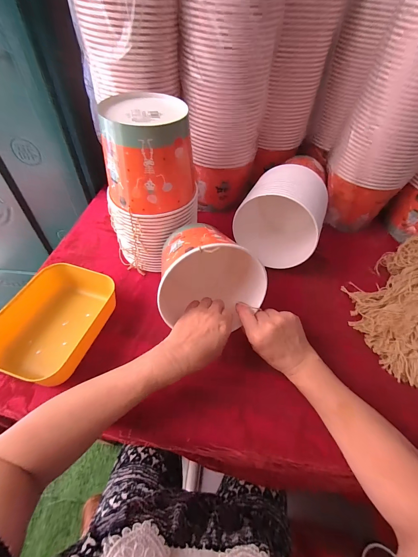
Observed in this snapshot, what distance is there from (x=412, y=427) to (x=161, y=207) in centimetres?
50.9

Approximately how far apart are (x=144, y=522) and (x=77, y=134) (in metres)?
0.746

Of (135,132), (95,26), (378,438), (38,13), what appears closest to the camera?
(378,438)

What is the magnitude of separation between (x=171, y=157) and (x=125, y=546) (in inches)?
17.53

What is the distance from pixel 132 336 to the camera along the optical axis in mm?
454

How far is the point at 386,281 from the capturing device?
55.0 cm

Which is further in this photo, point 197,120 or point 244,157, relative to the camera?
point 244,157

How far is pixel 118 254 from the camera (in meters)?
0.572

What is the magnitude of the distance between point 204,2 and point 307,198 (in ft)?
1.131

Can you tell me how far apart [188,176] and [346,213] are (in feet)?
1.389

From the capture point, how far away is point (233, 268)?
1.514ft

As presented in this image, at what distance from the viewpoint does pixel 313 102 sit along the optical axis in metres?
0.622

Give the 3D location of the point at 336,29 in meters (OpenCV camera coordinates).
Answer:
(0.260, -0.508, 0.524)

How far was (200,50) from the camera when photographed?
42.5cm

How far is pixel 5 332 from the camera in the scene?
39.7cm

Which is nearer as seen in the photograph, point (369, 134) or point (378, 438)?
point (378, 438)

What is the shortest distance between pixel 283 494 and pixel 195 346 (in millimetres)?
466

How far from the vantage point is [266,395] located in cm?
38.6

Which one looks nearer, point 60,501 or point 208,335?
point 208,335

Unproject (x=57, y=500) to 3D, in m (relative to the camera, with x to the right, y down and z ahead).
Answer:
(-0.529, 0.774, 0.893)

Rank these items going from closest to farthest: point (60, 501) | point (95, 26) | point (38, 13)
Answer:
point (95, 26) → point (38, 13) → point (60, 501)

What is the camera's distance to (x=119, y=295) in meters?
0.503

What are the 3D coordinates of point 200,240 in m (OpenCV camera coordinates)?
(-0.012, -0.055, 0.370)
